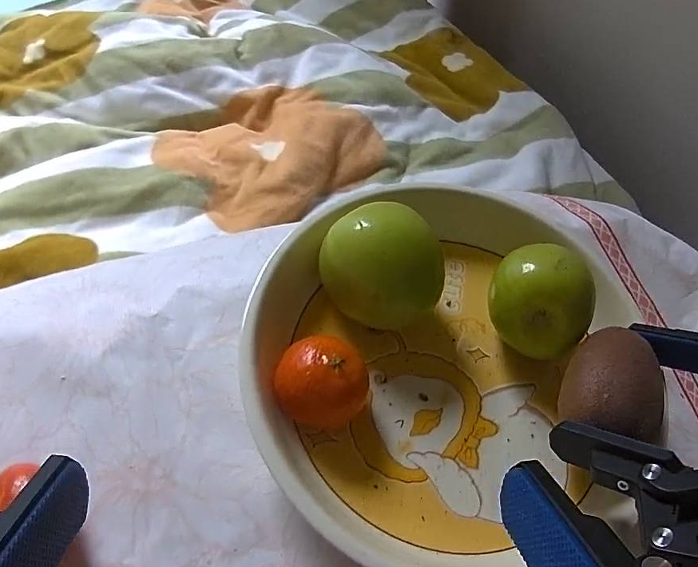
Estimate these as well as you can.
Tell me which of the spot at 235,62 and the spot at 276,317 sits nearer to the lens. Return JSON.
Answer:
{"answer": "spot at 276,317"}
how far between the spot at 386,68 and the spot at 600,144
Report lengths in millimetres. Return JSON.
Answer:
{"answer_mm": 461}
I need to know which is nearer the camera, the spot at 600,144 or the spot at 386,68. Return JSON.
Answer:
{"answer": "spot at 386,68"}
Is the spot at 402,318 less than 400 millimeters away from where the picture was taken? Return JSON.
Answer:
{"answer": true}
How far from the camera would you say the spot at 675,241 is (millimetres)? Return JSON.
Answer:
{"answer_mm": 295}
Estimate how far from the lens the spot at 134,422 is. Report lengths in millimetres. Return JSON.
Answer:
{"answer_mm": 191}
